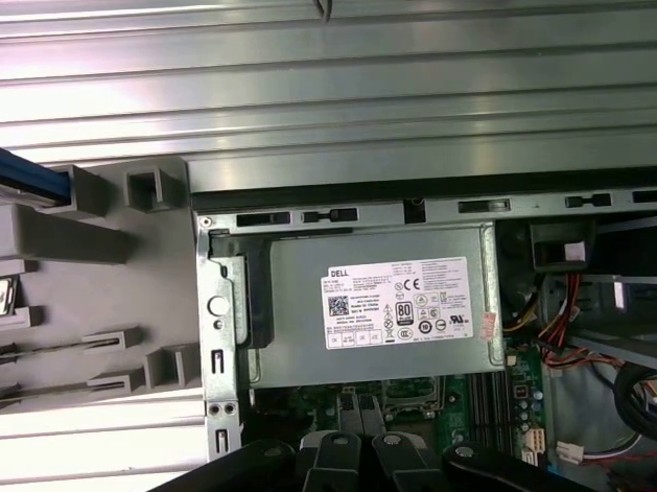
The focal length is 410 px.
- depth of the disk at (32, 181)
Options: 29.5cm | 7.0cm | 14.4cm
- 29.5cm
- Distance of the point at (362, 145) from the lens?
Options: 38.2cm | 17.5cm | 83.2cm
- 38.2cm
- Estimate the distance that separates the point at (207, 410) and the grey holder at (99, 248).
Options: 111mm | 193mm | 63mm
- 193mm
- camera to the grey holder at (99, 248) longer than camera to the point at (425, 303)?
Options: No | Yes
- Yes
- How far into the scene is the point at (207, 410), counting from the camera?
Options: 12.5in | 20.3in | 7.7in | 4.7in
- 7.7in
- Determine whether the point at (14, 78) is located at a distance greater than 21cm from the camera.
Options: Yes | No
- Yes
